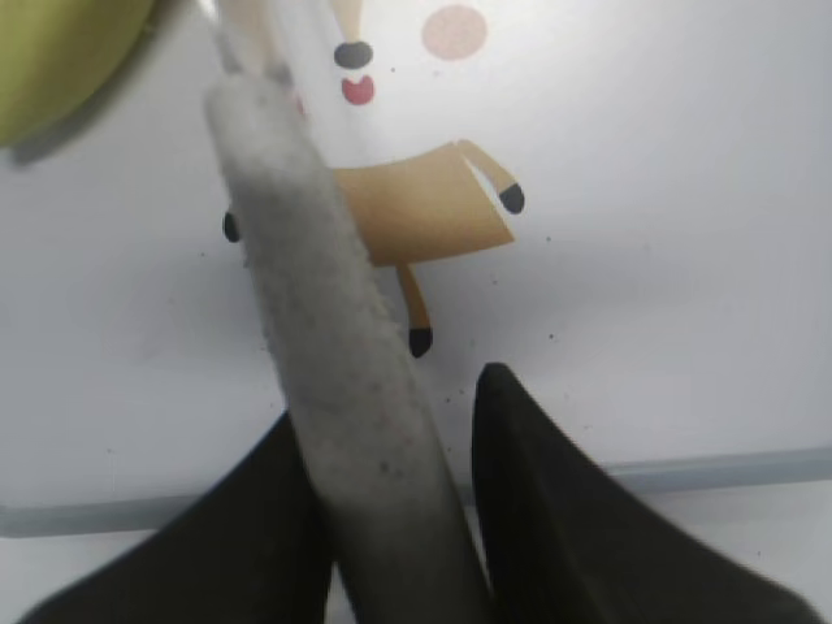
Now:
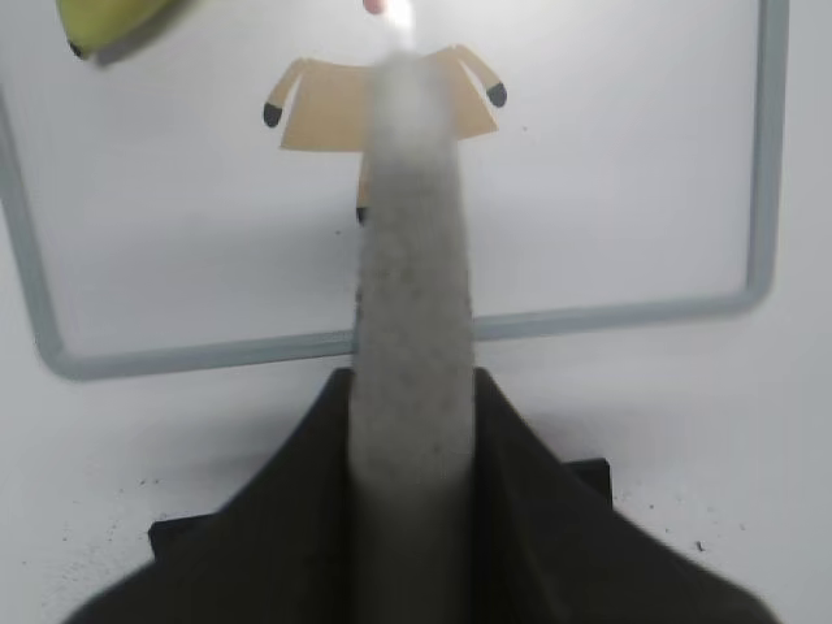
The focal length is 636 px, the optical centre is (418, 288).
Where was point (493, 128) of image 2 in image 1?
[508, 238]
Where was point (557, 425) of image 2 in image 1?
hidden
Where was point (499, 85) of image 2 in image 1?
[515, 186]
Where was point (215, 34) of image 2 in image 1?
[157, 126]
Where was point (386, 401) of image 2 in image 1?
moved
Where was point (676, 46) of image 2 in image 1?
[747, 138]
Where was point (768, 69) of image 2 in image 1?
out of view
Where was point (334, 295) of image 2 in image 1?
hidden
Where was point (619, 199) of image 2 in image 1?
[671, 328]
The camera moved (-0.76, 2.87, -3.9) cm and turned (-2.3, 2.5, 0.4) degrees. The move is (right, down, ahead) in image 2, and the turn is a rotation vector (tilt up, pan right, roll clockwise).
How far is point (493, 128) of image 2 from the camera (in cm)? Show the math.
Same point in image 1: (508, 238)
Lens distortion: small
Corrected for the turn = (508, 238) rotated by (2.3, -2.5, -0.4) degrees = (480, 212)
Disparity in y = 212 - 128 = 84 px
Pixels from centre = 212 - 288 = -76 px
Depth = (focal length × move down - pixels from centre × move ahead) / disparity = (636 × 2.87 - (-76) × (-3.9)) / 84 = (1825.32 - 296.4) / 84 = 1528.92 / 84 = 18.2 cm
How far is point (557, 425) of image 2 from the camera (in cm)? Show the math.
Same point in image 1: hidden, so can't triangulate
Estimated depth ≈ 21.4 cm
